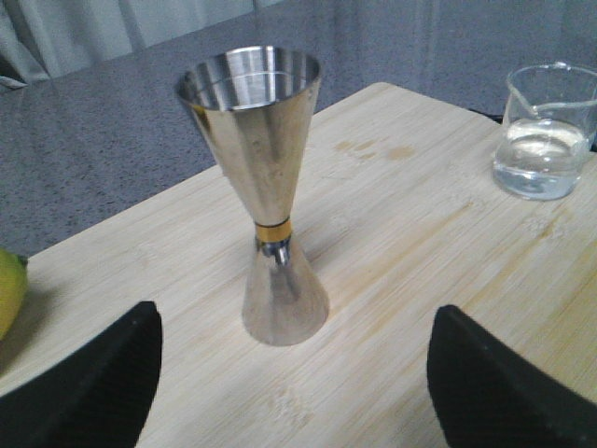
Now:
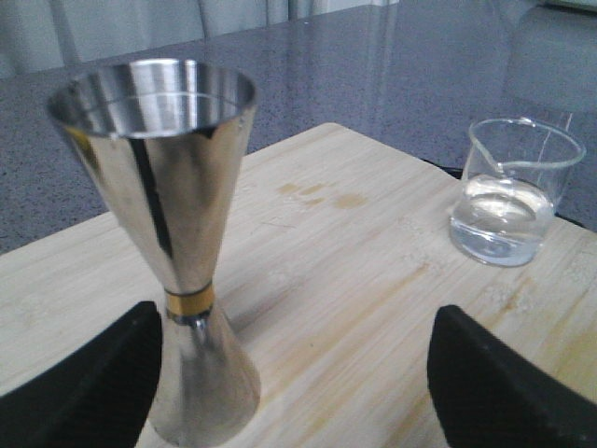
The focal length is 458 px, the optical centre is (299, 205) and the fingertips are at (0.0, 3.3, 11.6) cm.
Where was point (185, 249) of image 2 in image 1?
[271, 190]
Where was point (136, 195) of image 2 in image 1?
[237, 151]
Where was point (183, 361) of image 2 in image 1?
[271, 278]
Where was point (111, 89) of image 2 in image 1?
[214, 73]
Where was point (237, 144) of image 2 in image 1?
[307, 109]
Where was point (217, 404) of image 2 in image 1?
[297, 313]
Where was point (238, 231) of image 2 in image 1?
[302, 185]
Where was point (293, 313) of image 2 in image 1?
[353, 247]
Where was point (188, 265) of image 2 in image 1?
[273, 203]
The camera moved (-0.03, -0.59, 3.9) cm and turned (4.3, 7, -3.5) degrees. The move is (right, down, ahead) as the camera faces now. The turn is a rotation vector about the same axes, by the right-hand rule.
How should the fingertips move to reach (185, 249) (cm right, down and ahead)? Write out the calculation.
Match in image 1: (271, 190)
Lens distortion: small
With the camera's turn undone = (271, 190) rotated by (-4.3, -7, 3.5) degrees = (214, 221)
Disparity in x = 214 - 185 = 29 px
Pixels from centre = 214 - 299 = -85 px
Depth = (focal length * move right - pixels from centre * move ahead) / disparity = (458 * (-0.03) - (-85) * 3.9) / 29 = (-13.74 - (-331.5)) / 29 = 317.76 / 29 = 11.0 cm
Right of the camera = (x - centre x) * depth / focal length = (185 - 299) * 11.0 / 458 = -2.7 cm
Down from the camera = (y - centre y) * depth / focal length = (249 - 205) * 11.0 / 458 = 1.1 cm
Offset = (right, down, depth) - fingertips = (-2.7, 1.1, 11.0) - (0.0, 3.3, 11.6) = (-2.7, -2.2, -0.6) cm
Between the fingers? no
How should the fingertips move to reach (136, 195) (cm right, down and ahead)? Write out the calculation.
Match in image 1: (237, 151)
Lens distortion: small
With the camera's turn undone = (237, 151) rotated by (-4.3, -7, 3.5) degrees = (182, 179)
Disparity in x = 182 - 136 = 46 px
Pixels from centre = 182 - 299 = -117 px
Depth = (focal length * move right - pixels from centre * move ahead) / disparity = (458 * (-0.03) - (-117) * 3.9) / 46 = (-13.74 - (-456.3)) / 46 = 442.56 / 46 = 9.6 cm
Right of the camera = (x - centre x) * depth / focal length = (136 - 299) * 9.6 / 458 = -3.4 cm
Down from the camera = (y - centre y) * depth / focal length = (195 - 205) * 9.6 / 458 = -0.2 cm
Offset = (right, down, depth) - fingertips = (-3.4, -0.2, 9.6) - (0.0, 3.3, 11.6) = (-3.4, -3.5, -2.0) cm
Between the fingers? no
